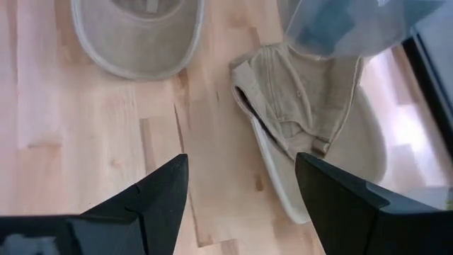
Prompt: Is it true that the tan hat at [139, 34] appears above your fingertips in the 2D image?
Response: yes

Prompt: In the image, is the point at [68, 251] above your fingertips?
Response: no

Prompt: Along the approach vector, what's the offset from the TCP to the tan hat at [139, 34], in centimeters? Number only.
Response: 22.4

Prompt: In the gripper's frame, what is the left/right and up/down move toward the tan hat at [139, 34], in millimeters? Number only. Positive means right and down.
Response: -123, -65

